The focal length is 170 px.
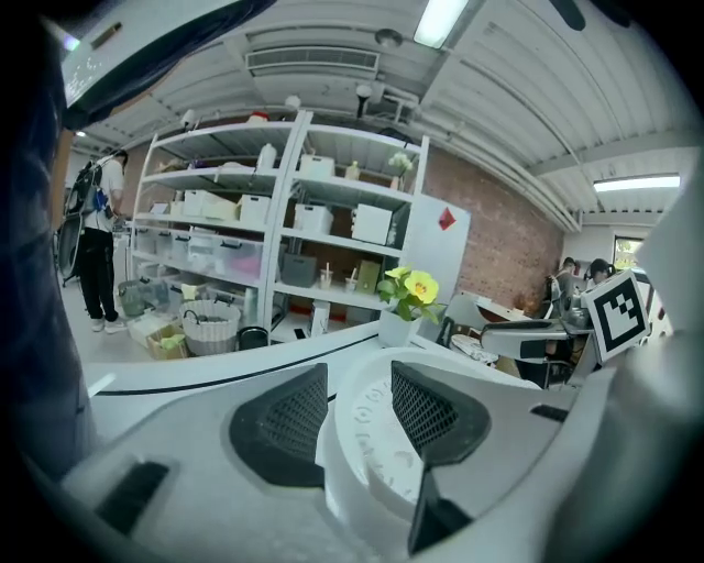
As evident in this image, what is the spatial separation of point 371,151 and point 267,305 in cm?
150.4

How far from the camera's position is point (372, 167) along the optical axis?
147.7 cm

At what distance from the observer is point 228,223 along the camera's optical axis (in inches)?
40.78

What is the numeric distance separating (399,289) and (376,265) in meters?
1.151

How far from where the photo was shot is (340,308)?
1.782 meters

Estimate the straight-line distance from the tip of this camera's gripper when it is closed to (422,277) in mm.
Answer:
199

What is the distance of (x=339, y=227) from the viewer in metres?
1.699

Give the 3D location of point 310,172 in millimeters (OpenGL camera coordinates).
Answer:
(-338, 784, -1043)

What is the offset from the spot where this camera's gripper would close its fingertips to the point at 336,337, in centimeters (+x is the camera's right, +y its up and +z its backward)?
(-5.0, -5.5, -19.9)

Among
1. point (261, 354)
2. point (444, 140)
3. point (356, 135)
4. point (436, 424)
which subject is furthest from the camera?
point (444, 140)

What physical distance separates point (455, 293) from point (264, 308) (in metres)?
2.015

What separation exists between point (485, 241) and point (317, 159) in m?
2.189

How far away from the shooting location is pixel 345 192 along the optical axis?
1229 millimetres

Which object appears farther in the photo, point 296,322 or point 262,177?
point 296,322

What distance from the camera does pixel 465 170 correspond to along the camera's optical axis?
5.524 ft

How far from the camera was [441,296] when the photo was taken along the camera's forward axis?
130.8cm

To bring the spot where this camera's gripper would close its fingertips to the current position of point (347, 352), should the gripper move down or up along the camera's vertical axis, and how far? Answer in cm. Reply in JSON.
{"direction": "down", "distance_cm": 6.7}

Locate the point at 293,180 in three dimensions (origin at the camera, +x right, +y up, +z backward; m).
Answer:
(-0.471, 0.732, -1.058)

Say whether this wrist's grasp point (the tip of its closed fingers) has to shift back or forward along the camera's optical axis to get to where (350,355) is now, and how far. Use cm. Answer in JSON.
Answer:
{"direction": "forward", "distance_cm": 14.9}

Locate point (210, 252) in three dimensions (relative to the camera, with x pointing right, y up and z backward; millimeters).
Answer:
(-1104, 217, -998)

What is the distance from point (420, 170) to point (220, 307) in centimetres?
178.6

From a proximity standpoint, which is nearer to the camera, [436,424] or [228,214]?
[436,424]

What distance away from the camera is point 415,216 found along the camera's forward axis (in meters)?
1.118

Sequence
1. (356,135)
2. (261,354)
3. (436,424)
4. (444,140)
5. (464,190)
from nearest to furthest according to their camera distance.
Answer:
(436,424) < (261,354) < (356,135) < (444,140) < (464,190)

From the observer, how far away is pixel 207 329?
0.744 metres

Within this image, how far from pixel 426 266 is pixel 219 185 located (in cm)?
226.8

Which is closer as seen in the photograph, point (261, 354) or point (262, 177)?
point (261, 354)
